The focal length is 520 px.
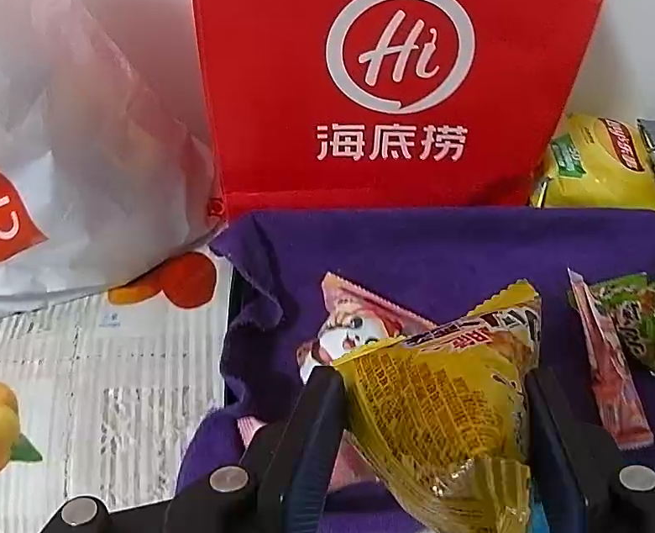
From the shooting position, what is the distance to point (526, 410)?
9.8 centimetres

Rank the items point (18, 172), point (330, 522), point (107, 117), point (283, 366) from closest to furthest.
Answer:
point (330, 522), point (18, 172), point (107, 117), point (283, 366)

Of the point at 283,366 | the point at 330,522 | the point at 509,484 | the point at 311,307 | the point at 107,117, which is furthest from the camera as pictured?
the point at 311,307

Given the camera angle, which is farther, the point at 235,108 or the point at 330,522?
the point at 235,108

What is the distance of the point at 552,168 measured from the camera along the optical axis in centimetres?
36.6

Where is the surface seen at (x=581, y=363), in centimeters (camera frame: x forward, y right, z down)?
(30.3, 16.3, 6.5)

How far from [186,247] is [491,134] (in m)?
0.23

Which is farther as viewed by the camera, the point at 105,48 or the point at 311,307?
the point at 311,307

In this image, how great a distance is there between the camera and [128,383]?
30.4 centimetres

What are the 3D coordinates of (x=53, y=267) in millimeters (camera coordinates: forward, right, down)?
(302, -180, 2)

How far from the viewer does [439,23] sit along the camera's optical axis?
25.2cm

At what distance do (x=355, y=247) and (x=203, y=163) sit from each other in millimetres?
133

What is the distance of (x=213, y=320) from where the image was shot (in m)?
0.34

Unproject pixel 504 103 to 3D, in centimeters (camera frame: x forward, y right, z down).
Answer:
(29.2, 10.6, -10.0)

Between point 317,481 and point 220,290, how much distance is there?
10.70 inches

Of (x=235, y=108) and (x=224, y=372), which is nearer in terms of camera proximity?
(x=224, y=372)

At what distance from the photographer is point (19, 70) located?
8.02 inches

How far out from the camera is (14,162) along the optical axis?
23.6 centimetres

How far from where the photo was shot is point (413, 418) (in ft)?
0.33

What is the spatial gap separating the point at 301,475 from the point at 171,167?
0.29 metres

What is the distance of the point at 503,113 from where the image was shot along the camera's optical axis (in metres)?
0.30

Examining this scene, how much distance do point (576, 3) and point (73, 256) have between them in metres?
0.33

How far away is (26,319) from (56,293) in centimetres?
3.8
